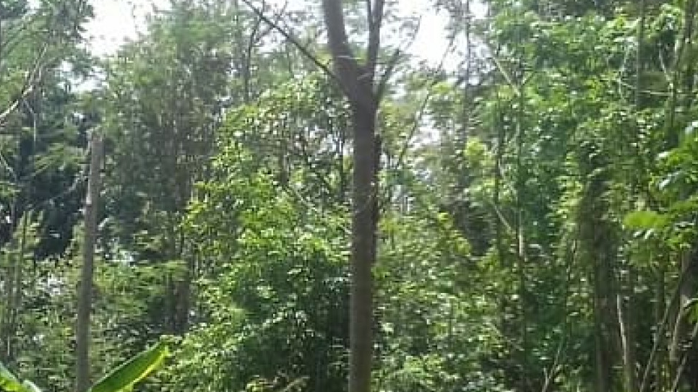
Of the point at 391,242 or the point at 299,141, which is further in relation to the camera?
the point at 299,141

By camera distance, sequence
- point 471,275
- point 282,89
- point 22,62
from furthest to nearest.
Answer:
point 282,89
point 22,62
point 471,275

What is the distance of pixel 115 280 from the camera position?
18.3 metres

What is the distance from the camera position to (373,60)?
23.7 feet

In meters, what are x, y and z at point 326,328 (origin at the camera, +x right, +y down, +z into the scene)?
(-0.20, 1.18, 10.73)

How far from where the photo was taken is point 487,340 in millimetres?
11317

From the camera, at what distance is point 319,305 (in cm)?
1073

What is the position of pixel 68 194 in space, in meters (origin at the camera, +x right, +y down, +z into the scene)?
(-5.61, -0.04, 23.96)

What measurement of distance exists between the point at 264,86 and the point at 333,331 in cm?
777

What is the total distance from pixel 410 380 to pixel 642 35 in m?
3.49

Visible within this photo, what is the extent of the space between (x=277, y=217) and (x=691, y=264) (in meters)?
3.90

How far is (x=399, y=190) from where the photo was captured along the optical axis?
1434cm

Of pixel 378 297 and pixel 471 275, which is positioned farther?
pixel 378 297

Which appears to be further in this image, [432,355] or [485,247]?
[485,247]

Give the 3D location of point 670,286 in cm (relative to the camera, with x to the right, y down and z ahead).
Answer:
(294, 84, 1130)

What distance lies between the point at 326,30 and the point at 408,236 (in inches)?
195

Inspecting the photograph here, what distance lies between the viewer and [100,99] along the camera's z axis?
19.7 m

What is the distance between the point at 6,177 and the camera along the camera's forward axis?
2083 cm

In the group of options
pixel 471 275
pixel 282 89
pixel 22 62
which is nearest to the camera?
pixel 471 275

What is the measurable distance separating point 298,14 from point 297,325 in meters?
5.77

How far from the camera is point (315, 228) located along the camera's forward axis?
11251 mm

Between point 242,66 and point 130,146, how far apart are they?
2.47m

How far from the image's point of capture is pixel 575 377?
1508cm
